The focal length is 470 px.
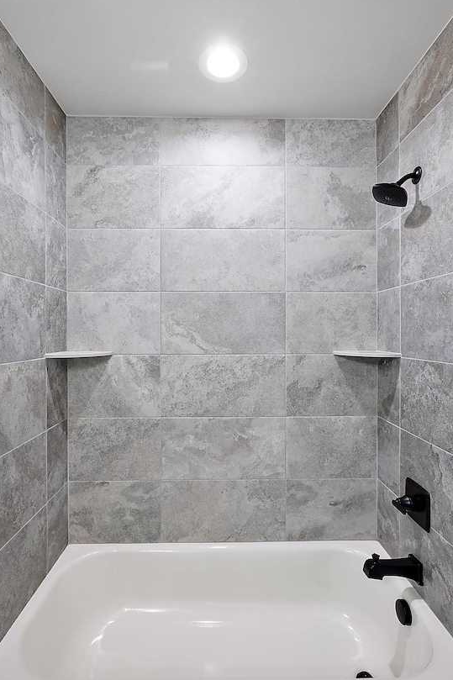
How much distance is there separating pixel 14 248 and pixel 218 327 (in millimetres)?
896

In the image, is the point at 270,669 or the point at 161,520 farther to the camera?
the point at 161,520

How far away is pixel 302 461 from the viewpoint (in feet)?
6.94

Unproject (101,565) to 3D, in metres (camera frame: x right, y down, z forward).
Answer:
(-0.54, 0.97, 2.04)

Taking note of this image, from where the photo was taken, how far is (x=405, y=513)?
1701 mm

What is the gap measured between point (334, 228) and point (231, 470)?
1182 millimetres

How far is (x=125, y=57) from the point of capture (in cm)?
164

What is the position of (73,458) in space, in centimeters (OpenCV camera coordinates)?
(-68, 53, 211)

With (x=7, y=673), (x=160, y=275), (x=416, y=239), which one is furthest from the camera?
(x=160, y=275)

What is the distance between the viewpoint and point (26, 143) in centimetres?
165

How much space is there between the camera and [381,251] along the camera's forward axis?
206 cm

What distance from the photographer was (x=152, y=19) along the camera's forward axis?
56.5 inches

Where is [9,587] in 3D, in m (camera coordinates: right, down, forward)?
(-0.69, 0.79, 1.51)

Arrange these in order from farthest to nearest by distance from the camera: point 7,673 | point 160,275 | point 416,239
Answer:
point 160,275 → point 416,239 → point 7,673

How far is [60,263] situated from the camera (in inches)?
78.9

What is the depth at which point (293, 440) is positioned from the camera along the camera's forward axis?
2.11 m

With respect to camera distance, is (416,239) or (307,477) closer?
(416,239)

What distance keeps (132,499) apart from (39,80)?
176 cm

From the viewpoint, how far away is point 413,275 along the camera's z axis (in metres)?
1.74

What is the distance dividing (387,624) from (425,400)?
0.87 m

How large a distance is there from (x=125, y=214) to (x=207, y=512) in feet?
4.52

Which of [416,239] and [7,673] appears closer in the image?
[7,673]

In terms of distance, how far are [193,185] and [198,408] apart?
99 centimetres
